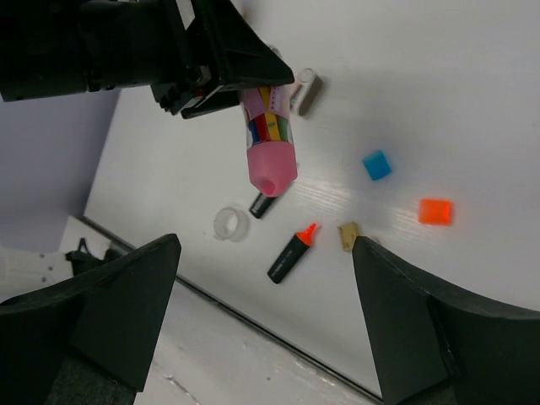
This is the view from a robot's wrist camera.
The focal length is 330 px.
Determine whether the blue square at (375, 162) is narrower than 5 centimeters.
yes
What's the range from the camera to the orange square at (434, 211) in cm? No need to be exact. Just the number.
35
